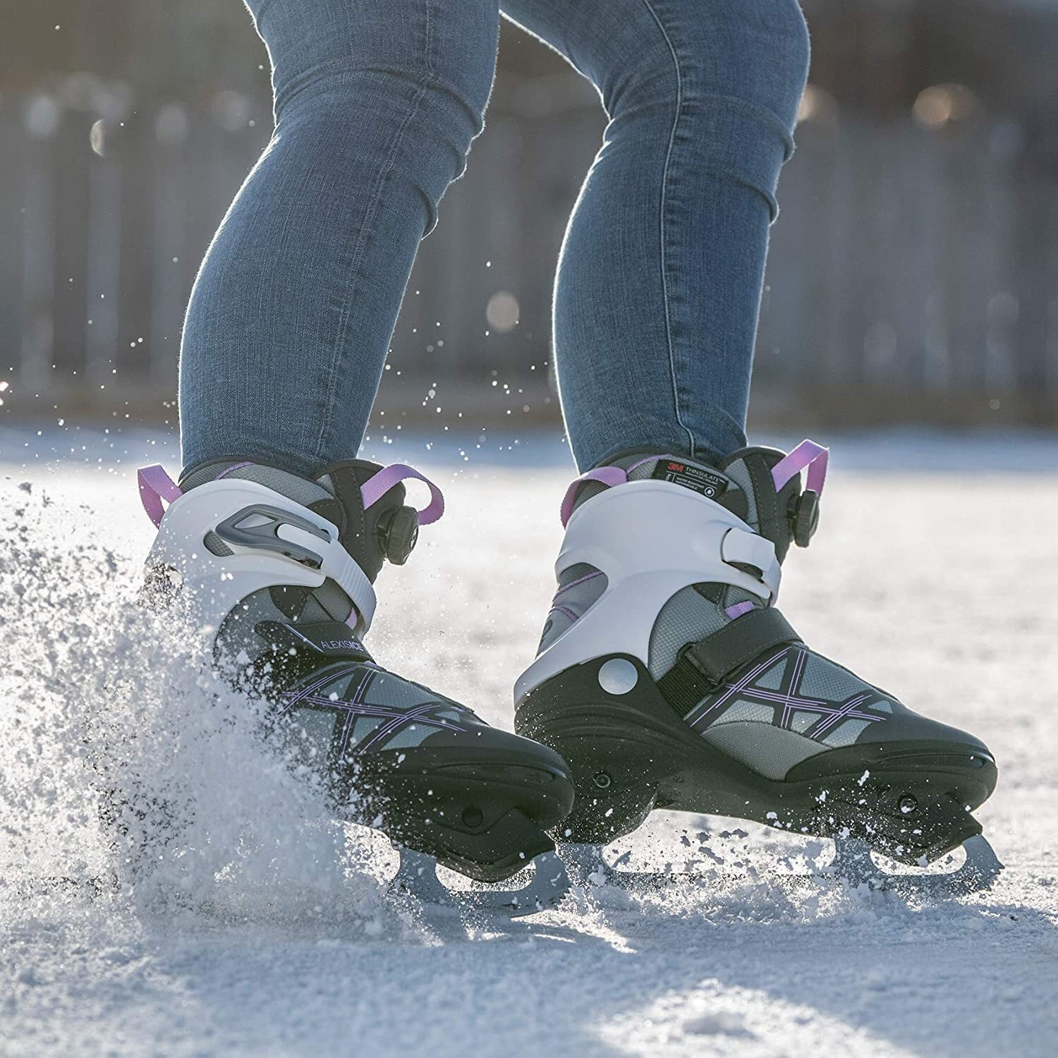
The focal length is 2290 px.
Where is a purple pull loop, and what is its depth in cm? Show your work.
Location: (396, 478)
Edges: (368, 478), (444, 503)
Apparent size = √((444 − 368)² + (503 − 478)²) = 80 px
Actual size ≈ 4.7 cm
Depth = focal length × actual size ÷ apparent size = 2290 × 4.7 ÷ 80 = 134.5 cm
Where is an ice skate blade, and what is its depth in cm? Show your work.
Location: (838, 872)
Edges: (571, 872), (1000, 872)
Apparent size = 1000 − 571 = 429 px
Actual size ≈ 25.0 cm
Depth = focal length × actual size ÷ apparent size = 2290 × 25.0 ÷ 429 = 133.4 cm
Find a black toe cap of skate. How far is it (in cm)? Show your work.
Location: (911, 766)
Edges: (795, 766), (996, 768)
Apparent size = √((996 − 795)² + (768 − 766)²) = 201 px
Actual size ≈ 11.6 cm
Depth = focal length × actual size ÷ apparent size = 2290 × 11.6 ÷ 201 = 132.2 cm
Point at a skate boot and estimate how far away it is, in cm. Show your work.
Location: (731, 678)
Edges: (562, 518), (968, 890)
Apparent size = √((968 − 562)² + (890 − 518)²) = 551 px
Actual size ≈ 32.9 cm
Depth = focal length × actual size ÷ apparent size = 2290 × 32.9 ÷ 551 = 136.7 cm
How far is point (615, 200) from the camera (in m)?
1.501
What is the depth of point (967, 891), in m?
1.325
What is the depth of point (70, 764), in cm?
125.4
